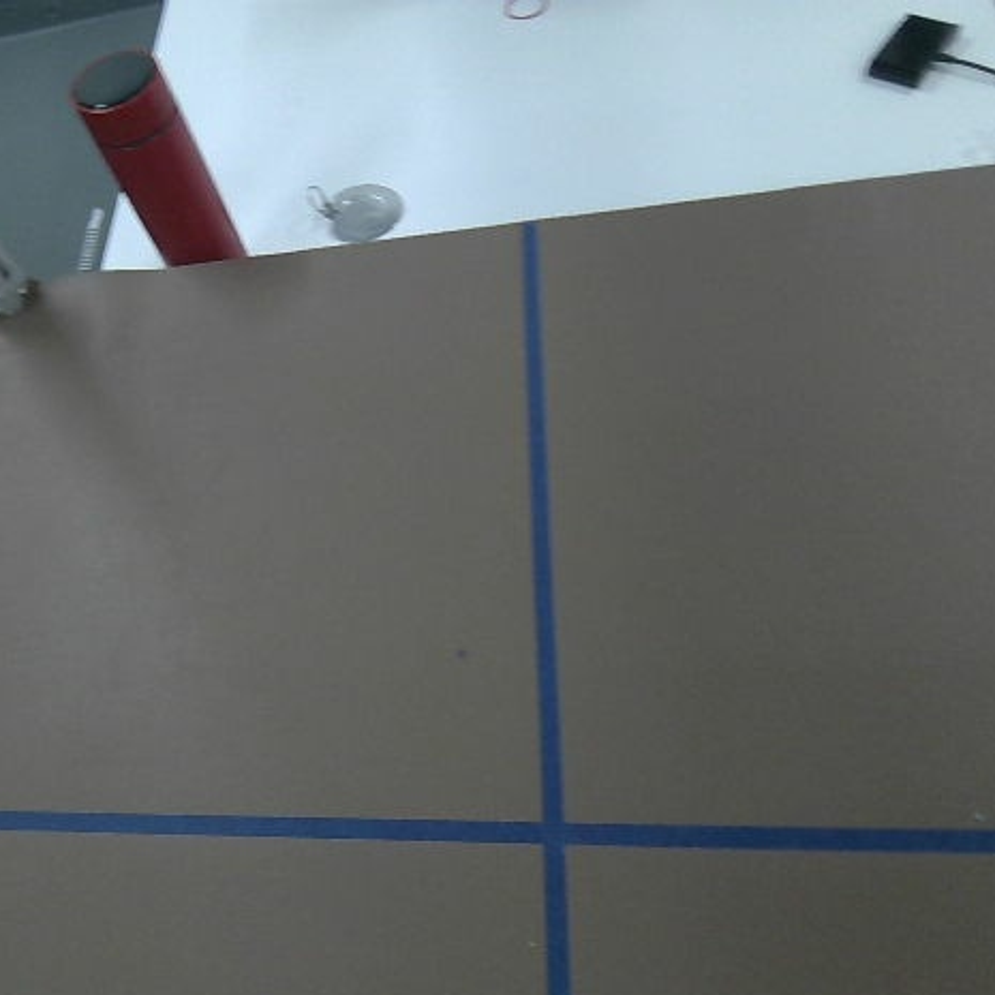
how wide would u say the red bottle is
(Unit: mm)
About 57 mm.
So how far away from us is the red bottle in this picture? (Unit: mm)
About 658 mm.
between the cross and the brown table cover which is further from camera
The brown table cover.
